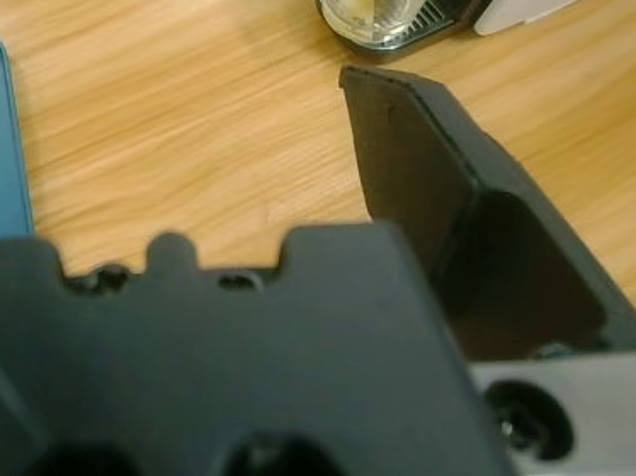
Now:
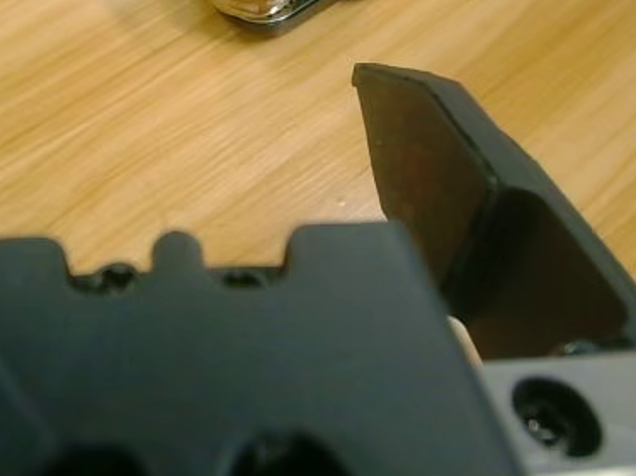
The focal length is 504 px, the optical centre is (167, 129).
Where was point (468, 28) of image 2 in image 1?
[573, 77]
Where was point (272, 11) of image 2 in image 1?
[385, 39]
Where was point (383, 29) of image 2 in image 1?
[489, 69]
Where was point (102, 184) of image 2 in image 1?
[215, 170]
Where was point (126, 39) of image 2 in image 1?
[248, 50]
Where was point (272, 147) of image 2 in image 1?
hidden
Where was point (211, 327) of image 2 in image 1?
on the gripper
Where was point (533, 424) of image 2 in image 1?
on the gripper
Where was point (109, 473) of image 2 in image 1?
on the gripper
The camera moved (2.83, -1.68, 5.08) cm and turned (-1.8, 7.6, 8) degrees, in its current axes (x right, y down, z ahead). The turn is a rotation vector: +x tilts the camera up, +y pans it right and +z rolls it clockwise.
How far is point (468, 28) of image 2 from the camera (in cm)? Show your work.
In image 1: (573, 77)
Lens distortion: small
With the camera's turn undone = (573, 77) rotated by (1.8, -7.6, -8) degrees = (464, 19)
Shift in y = 19 - 28 = -9 px, too small to triangulate
Depth ≈ 34.2 cm
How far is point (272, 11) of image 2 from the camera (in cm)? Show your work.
In image 1: (385, 39)
Lens distortion: small
With the camera's turn undone = (385, 39) rotated by (1.8, -7.6, -8) degrees = (296, 3)
Shift in x = 296 - 272 = 24 px
Pixels from centre = 296 - 167 = 129 px
Depth = (focal length · move right - pixels from centre · move ahead) / shift = (504 · 2.83 - 129 · 5.08) / 24 = (1426.32 - 655.32) / 24 = 771 / 24 = 32.1 cm
